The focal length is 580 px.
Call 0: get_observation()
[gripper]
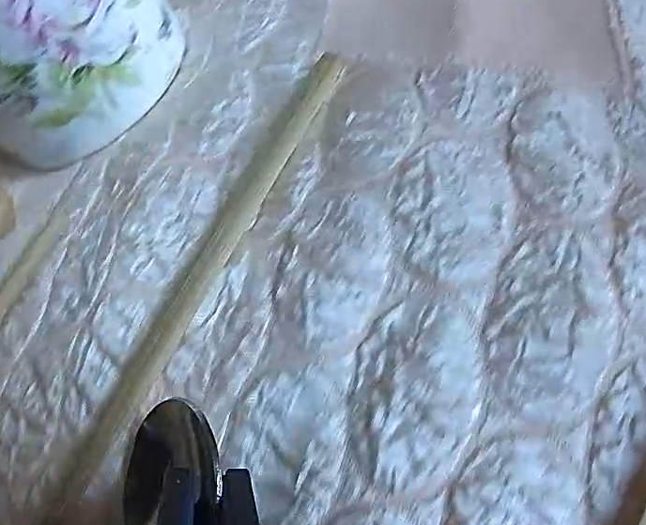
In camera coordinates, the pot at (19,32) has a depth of 15.4 centimeters.
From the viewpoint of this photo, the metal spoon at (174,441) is 11.9 centimeters away.
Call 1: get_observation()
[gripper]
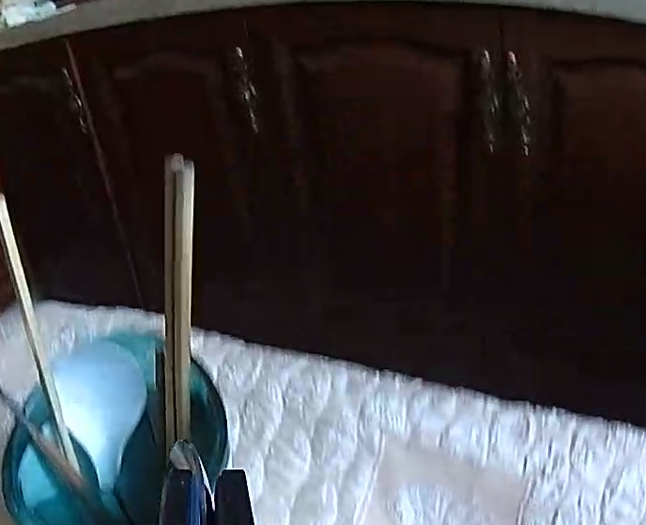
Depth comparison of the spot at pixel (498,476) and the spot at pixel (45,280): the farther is the spot at pixel (45,280).
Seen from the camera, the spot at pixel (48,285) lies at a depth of 149.8 centimeters.
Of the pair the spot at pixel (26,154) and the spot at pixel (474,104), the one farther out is the spot at pixel (26,154).
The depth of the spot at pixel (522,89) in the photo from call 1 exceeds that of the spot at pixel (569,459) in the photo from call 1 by 49.7 centimeters.
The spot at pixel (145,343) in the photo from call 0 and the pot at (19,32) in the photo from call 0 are 10.7 centimeters apart.
